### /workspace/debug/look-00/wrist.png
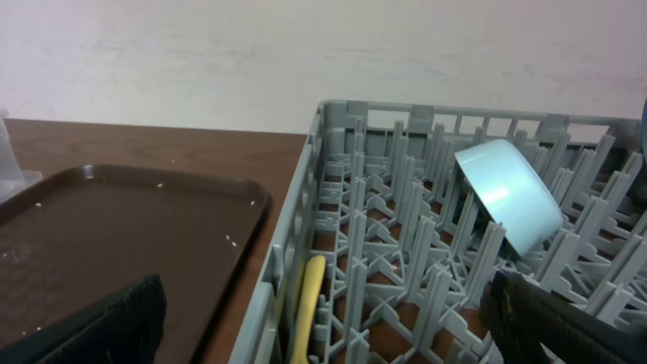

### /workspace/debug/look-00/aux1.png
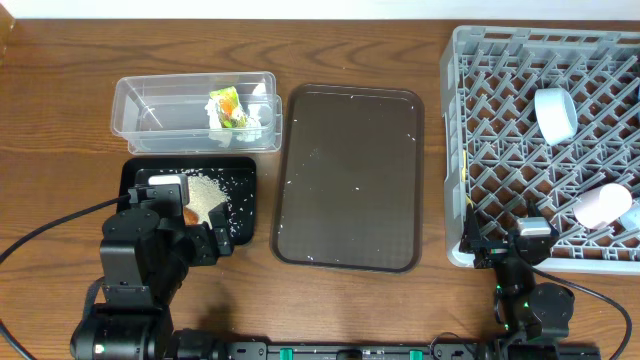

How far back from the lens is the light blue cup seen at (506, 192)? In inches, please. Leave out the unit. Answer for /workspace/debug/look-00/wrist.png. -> 11
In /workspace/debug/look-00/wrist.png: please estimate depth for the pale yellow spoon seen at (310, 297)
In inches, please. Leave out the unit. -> 10
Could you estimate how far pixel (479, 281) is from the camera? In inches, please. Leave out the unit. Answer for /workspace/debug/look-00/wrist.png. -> 11
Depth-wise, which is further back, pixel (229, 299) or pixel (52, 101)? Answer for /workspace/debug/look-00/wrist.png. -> pixel (52, 101)
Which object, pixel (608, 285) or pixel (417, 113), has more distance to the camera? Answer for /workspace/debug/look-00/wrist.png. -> pixel (417, 113)
